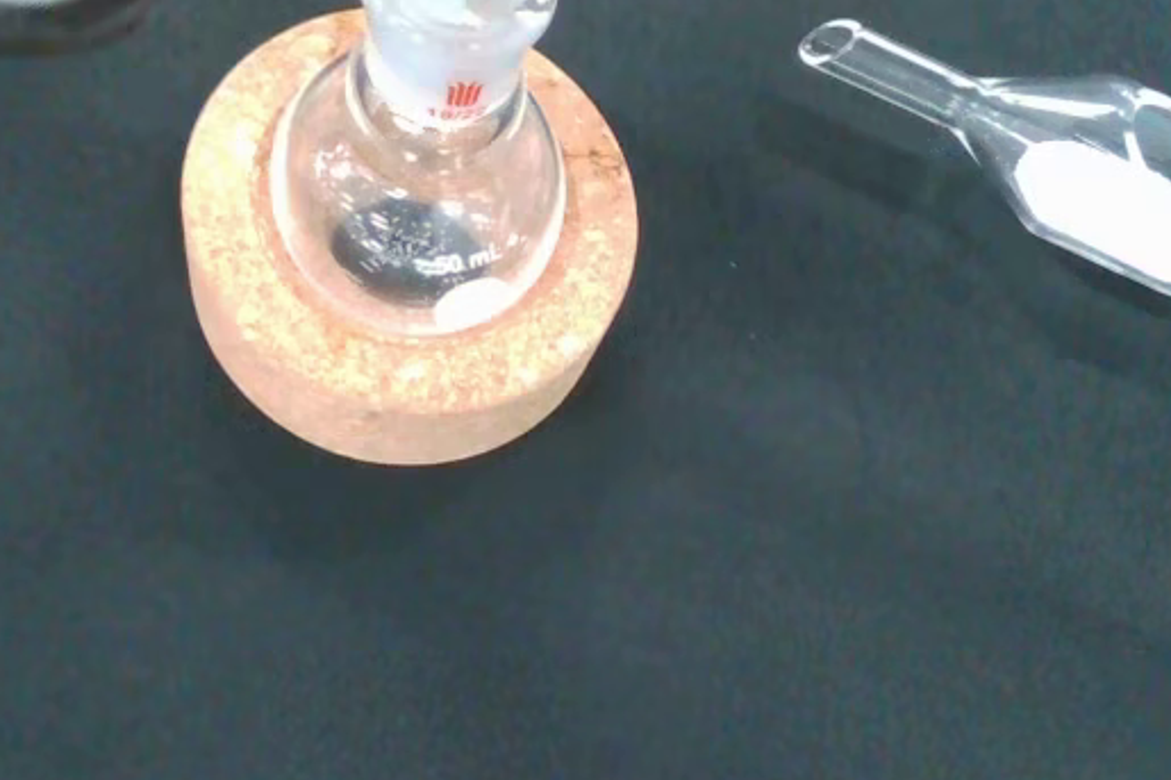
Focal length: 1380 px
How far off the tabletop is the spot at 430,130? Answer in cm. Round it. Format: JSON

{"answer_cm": 6}

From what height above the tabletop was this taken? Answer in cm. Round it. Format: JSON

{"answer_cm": 24}

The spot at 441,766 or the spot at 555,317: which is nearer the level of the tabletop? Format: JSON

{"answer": "spot at 441,766"}

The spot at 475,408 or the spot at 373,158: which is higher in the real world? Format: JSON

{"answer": "spot at 373,158"}

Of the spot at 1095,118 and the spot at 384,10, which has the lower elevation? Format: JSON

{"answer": "spot at 1095,118"}

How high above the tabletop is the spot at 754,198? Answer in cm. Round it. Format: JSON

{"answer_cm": 0}

